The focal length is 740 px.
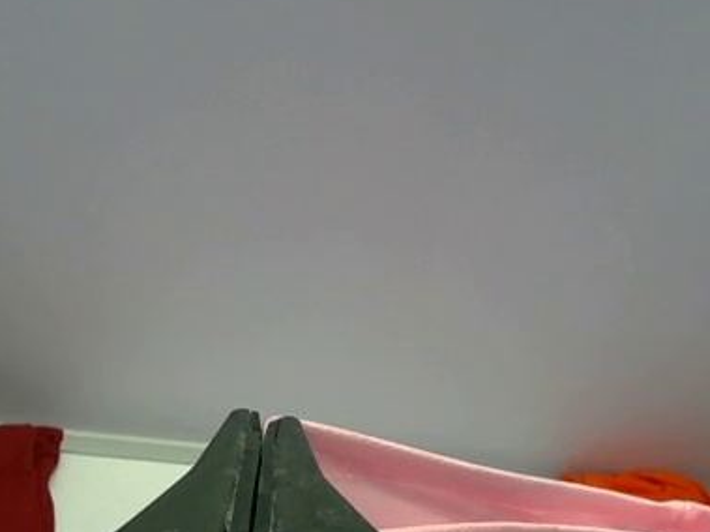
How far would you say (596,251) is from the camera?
81.0 cm

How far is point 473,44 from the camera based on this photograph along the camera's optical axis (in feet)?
2.159

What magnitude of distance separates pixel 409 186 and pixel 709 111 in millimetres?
289

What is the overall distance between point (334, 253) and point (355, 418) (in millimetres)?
247

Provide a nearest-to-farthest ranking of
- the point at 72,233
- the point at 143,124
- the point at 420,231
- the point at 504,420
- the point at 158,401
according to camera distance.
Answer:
the point at 143,124, the point at 72,233, the point at 420,231, the point at 158,401, the point at 504,420

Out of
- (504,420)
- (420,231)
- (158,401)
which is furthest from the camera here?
(504,420)

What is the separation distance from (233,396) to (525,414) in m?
0.376

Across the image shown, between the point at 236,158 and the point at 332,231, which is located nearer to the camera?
the point at 236,158

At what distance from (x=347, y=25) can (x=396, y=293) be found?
290mm

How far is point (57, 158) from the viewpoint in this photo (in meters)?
0.657

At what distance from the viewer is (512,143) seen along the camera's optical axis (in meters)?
0.720

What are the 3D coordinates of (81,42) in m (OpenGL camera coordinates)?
(-0.225, 0.183, -0.605)

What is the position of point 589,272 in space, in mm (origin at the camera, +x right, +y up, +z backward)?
(254, -9, -824)

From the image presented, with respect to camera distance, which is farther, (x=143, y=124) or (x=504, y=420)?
(x=504, y=420)

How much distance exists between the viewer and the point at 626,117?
0.723 metres

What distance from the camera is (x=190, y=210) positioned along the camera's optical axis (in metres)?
0.708

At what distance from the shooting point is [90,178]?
67.3 centimetres

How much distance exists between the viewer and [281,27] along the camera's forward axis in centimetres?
62.5

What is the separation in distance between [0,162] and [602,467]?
2.803 ft

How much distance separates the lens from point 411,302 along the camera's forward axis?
812 mm

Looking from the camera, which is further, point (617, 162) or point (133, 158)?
point (617, 162)

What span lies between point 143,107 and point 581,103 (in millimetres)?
398

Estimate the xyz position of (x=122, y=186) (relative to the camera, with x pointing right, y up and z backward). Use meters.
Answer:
(-0.218, 0.074, -0.683)
